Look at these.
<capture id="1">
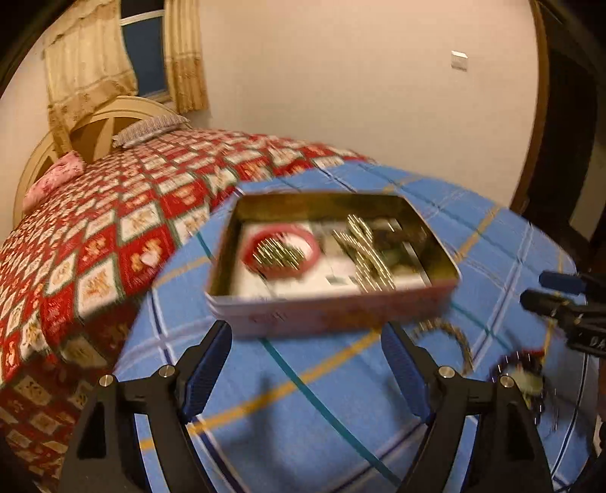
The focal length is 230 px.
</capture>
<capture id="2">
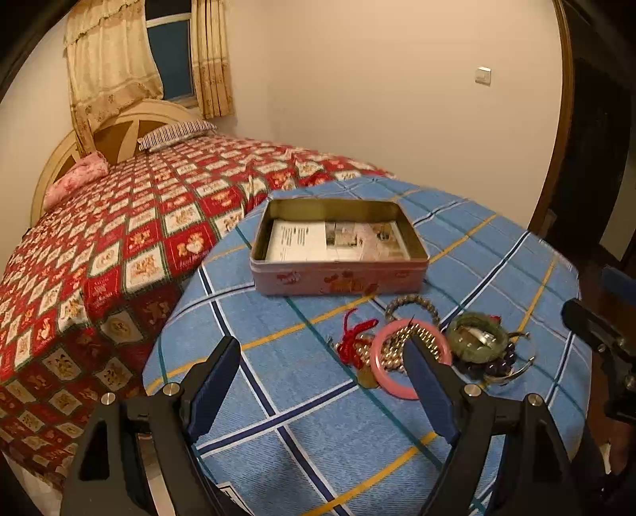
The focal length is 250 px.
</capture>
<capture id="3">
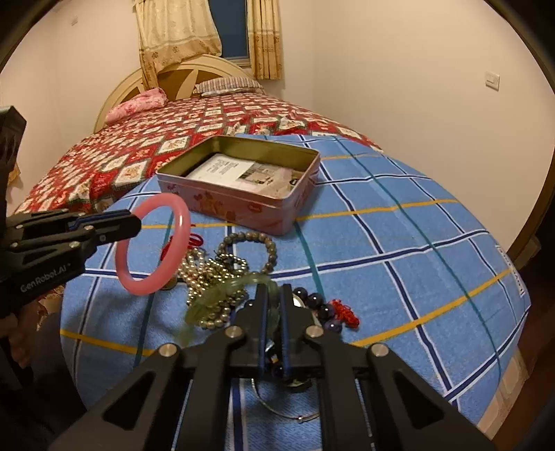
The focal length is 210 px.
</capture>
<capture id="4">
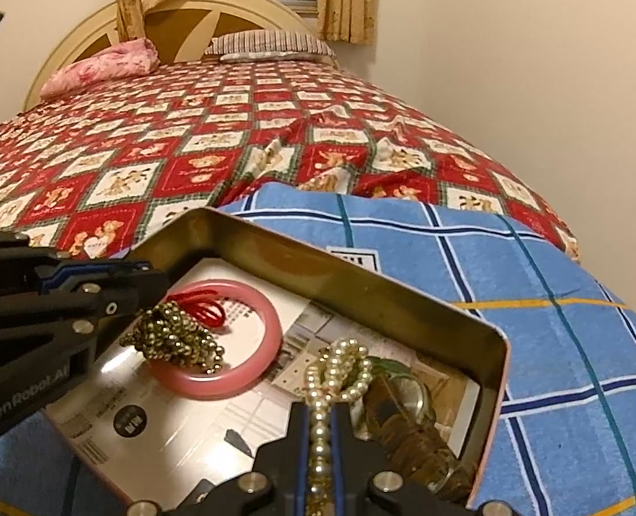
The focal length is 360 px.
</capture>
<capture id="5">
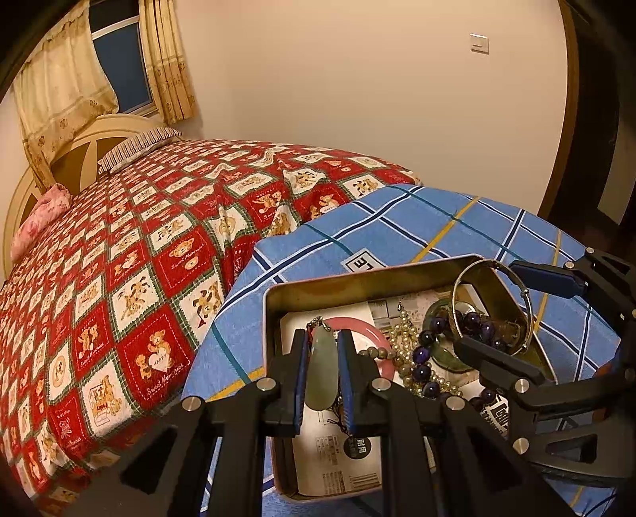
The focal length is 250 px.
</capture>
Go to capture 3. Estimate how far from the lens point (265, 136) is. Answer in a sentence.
From where the picture was taken, point (265, 136) is about 42.7 cm away.
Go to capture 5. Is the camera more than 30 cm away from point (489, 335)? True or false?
false
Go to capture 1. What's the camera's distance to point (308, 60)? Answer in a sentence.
From where the picture was taken, point (308, 60) is about 120.3 cm away.
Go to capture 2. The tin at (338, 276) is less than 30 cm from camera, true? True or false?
true
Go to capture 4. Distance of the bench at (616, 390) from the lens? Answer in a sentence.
From the lens, the bench at (616, 390) is about 16.2 cm away.
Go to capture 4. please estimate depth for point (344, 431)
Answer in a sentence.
Relative to the camera, point (344, 431) sits at a depth of 9.3 cm.
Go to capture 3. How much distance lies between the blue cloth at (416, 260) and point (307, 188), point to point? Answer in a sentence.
Going straight from the blue cloth at (416, 260) to point (307, 188) covers 15.9 cm.
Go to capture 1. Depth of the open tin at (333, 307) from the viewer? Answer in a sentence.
The open tin at (333, 307) sits 15.3 cm from the camera.
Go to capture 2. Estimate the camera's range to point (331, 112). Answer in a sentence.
Along the camera's viewing axis, point (331, 112) is 155.2 cm out.
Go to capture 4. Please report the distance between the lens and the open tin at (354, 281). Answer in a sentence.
From the lens, the open tin at (354, 281) is about 18.6 cm away.
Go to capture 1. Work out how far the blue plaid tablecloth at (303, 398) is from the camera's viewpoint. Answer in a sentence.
The camera sees the blue plaid tablecloth at (303, 398) at a depth of 13.6 cm.
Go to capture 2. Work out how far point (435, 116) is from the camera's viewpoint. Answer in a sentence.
From the look of it, point (435, 116) is 104.6 cm from the camera.
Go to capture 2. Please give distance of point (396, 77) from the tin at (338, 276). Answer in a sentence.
Measured point to point, point (396, 77) and the tin at (338, 276) are 148.8 cm apart.
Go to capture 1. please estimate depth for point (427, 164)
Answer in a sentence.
The camera sees point (427, 164) at a depth of 111.0 cm.
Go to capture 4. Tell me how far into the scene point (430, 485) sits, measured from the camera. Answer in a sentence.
The camera sees point (430, 485) at a depth of 9.9 cm.
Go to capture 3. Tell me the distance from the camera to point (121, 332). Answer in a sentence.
Measured from the camera, point (121, 332) is 13.4 cm away.
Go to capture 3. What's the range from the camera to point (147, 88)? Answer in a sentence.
The image puts point (147, 88) at a depth of 147.5 cm.
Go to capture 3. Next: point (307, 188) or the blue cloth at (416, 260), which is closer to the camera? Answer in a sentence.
Of point (307, 188) and the blue cloth at (416, 260), nearest the camera position is the blue cloth at (416, 260).
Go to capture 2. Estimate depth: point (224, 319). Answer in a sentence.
The camera is separated from point (224, 319) by 23.6 cm.
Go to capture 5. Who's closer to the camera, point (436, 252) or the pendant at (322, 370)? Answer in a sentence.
Of point (436, 252) and the pendant at (322, 370), nearest the camera position is the pendant at (322, 370).
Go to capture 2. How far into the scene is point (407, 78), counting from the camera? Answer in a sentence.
Point (407, 78) has a depth from the camera of 101.7 cm.
